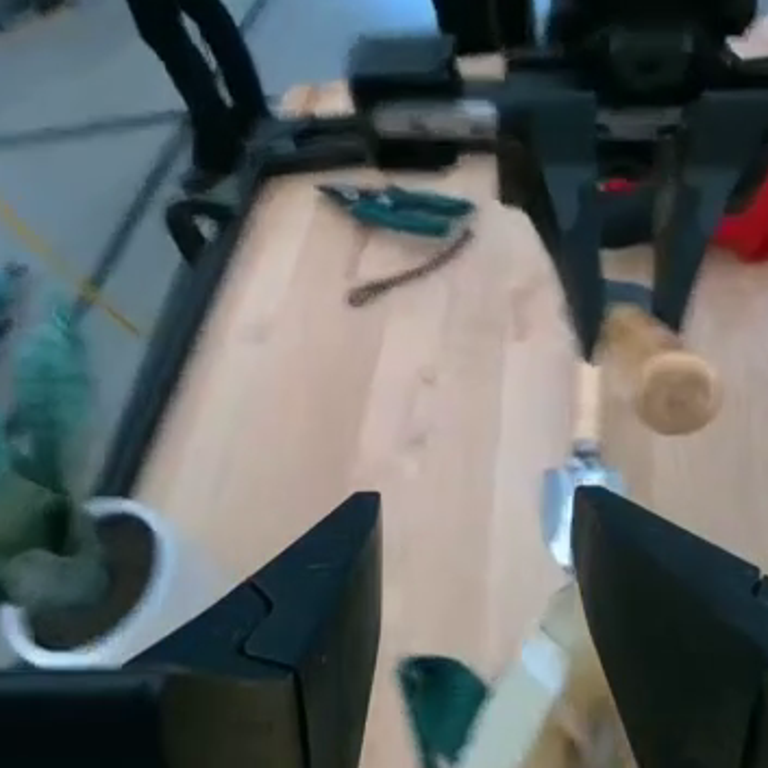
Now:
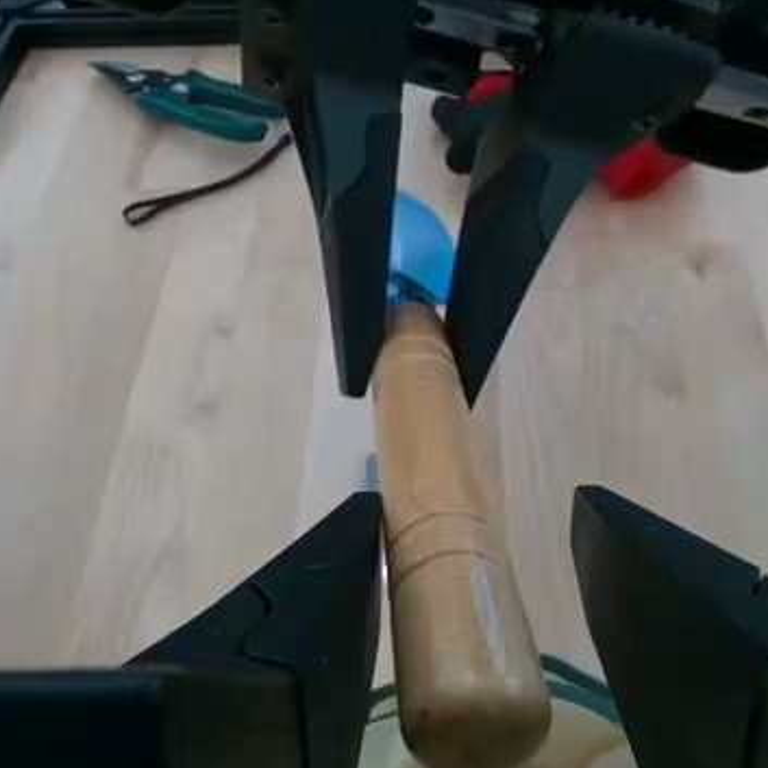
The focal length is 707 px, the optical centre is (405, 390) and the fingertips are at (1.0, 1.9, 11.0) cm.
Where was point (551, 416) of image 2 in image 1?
[696, 442]
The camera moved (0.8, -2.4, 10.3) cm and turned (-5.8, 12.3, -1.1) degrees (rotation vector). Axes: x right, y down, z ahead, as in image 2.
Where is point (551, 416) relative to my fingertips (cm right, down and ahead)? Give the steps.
Same point in image 1: (696, 442)
Lens distortion: small
With the camera's turn undone = (696, 442) rotated by (5.8, -12.3, 1.1) degrees = (530, 373)
Shift in y = 373 - 416 = -43 px
Pixels from centre = 373 - 390 = -17 px
Depth = (focal length * move down - pixels from centre * move ahead) / shift = (707 * (-2.4) - (-17) * 10.3) / (-43) = (-1696.8 - (-175.1)) / (-43) = -1521.7 / (-43) = 35.4 cm
Right of the camera = (x - centre x) * depth / focal length = (551 - 405) * 35.4 / 707 = 7.3 cm
Down from the camera = (y - centre y) * depth / focal length = (416 - 390) * 35.4 / 707 = 1.3 cm
Offset = (right, down, depth) - fingertips = (7.3, 1.3, 35.4) - (1.0, 1.9, 11.0) = (6.3, -0.6, 24.4) cm
Is that point where the fingertips would close? no
